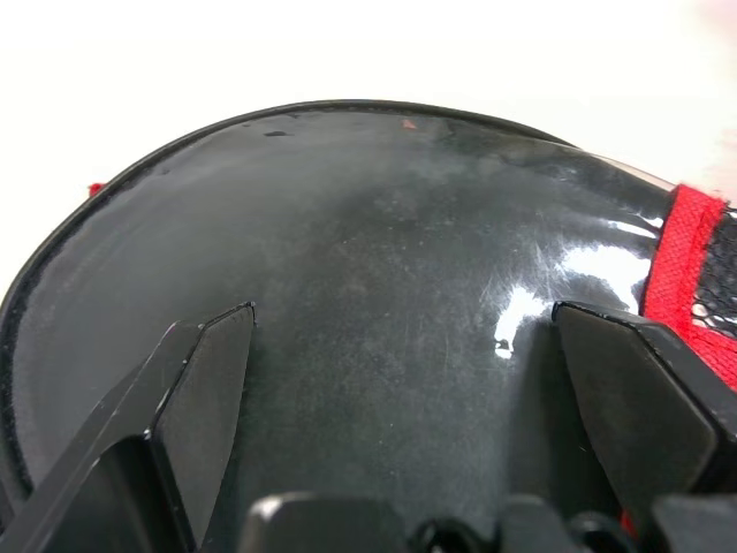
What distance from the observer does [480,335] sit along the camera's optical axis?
0.352 feet

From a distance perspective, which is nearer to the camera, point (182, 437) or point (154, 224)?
point (182, 437)

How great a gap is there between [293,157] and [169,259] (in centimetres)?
4.9

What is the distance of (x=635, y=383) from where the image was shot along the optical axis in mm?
74

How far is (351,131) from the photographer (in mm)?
149

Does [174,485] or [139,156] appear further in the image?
[139,156]

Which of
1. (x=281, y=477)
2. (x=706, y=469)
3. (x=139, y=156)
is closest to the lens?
(x=706, y=469)

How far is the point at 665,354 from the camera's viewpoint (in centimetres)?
7.1

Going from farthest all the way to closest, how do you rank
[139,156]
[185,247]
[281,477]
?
[139,156] > [185,247] > [281,477]

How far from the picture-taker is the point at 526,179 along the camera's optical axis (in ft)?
0.44

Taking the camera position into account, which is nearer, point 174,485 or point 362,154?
point 174,485

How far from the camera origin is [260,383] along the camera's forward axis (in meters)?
0.10

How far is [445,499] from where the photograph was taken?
0.09 m

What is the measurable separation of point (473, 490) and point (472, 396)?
19 millimetres

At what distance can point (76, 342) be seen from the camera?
10.9 cm

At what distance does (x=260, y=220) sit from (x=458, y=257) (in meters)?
0.06

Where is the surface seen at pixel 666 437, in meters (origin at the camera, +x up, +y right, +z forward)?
(-0.024, 0.045, 0.067)

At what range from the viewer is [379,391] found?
0.10m

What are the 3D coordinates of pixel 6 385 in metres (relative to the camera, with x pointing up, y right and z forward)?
(-0.024, -0.081, 0.101)

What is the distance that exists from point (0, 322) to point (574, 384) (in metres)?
0.13

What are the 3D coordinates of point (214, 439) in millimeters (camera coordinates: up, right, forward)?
(-27, -26, 76)

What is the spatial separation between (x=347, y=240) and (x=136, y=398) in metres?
0.07
